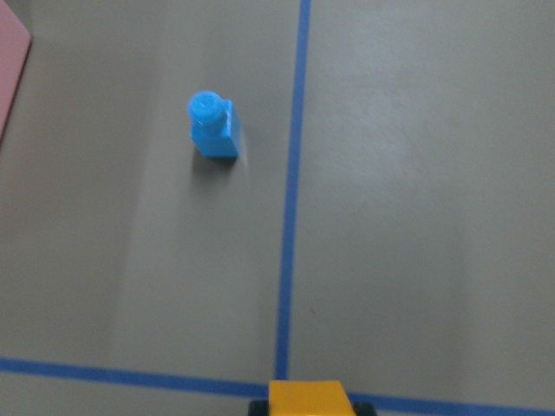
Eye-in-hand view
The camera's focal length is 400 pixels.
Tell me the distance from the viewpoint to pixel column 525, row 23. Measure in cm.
around 35.0 cm
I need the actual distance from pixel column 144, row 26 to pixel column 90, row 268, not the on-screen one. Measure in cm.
around 23.3 cm
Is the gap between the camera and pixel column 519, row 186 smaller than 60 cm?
yes
